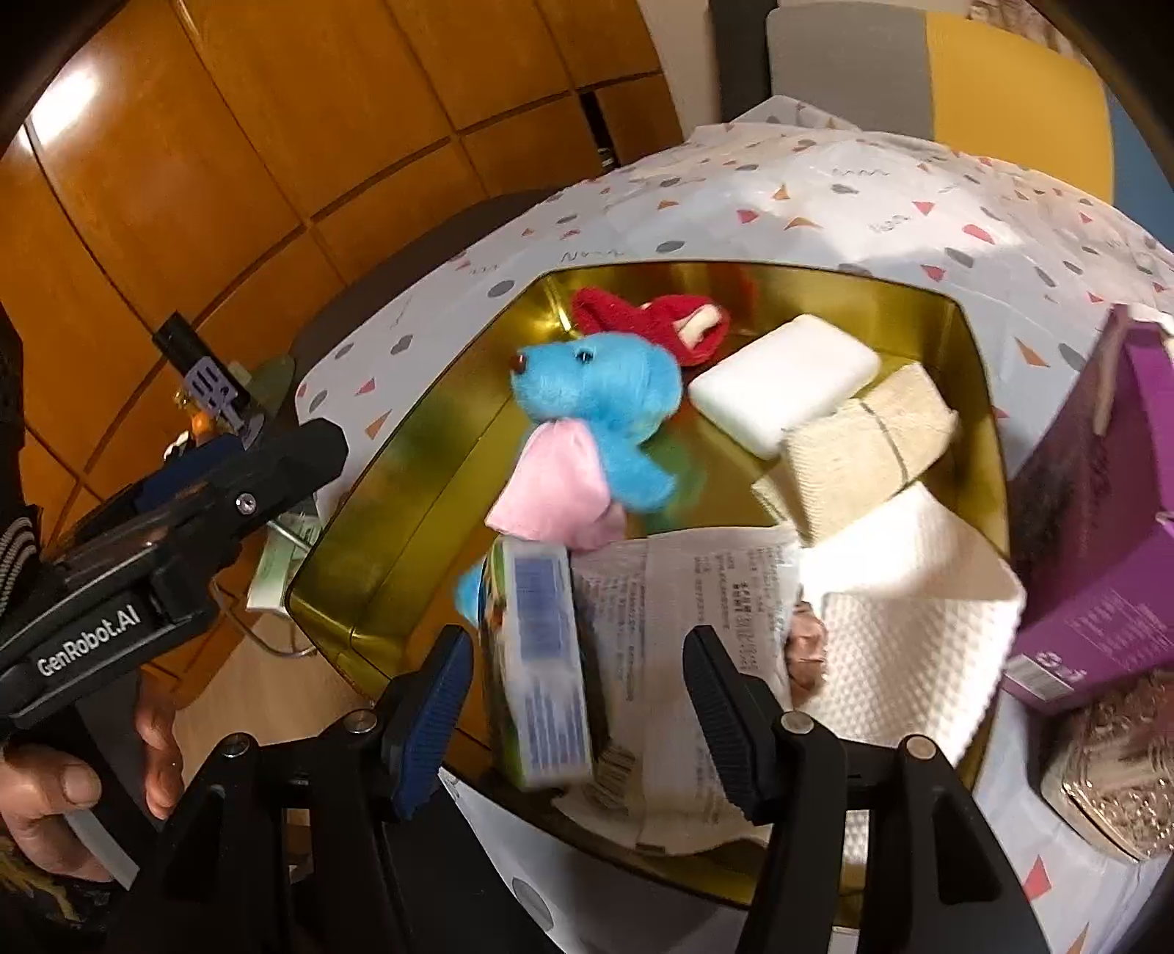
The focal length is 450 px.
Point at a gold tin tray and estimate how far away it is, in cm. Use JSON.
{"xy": [412, 470], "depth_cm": 24.1}
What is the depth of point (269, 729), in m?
0.806
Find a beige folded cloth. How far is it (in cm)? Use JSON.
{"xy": [859, 448], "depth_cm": 15.6}
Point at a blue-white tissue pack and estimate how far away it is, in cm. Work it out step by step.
Position in the image: (544, 654)
Edges: (489, 667), (580, 656)
Span in the image = √((580 − 489)² + (667 − 656)²) = 92 px
Physical span ≈ 2.8 cm
Depth = focal length × physical span ÷ span in the image = 450 × 2.8 ÷ 92 = 13.7 cm
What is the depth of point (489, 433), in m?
0.281
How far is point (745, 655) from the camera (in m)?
0.122
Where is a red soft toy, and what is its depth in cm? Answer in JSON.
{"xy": [654, 316], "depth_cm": 21.9}
